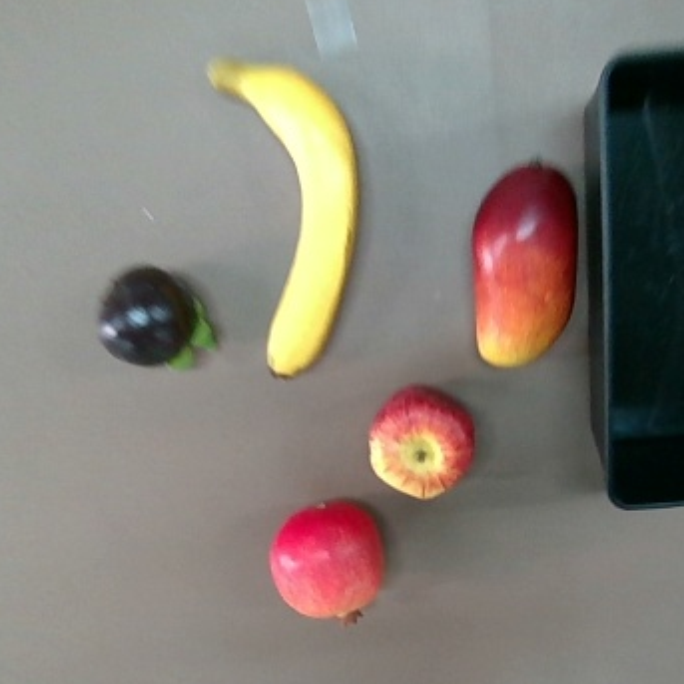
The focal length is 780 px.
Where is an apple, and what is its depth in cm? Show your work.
Pixel: (421, 441)
Edges: (387, 484), (456, 402)
Apparent size = √((456 - 387)² + (484 - 402)²) = 107 px
Real size ≈ 6.8 cm
Distance = focal length · real size / apparent size = 780 · 6.8 / 107 = 49.6 cm
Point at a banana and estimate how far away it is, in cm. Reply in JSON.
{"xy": [308, 206], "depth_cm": 46.0}
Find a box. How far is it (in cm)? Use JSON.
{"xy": [629, 479], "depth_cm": 47.5}
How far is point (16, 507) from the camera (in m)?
0.57
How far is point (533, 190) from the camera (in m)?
0.44
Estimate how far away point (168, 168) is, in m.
0.48
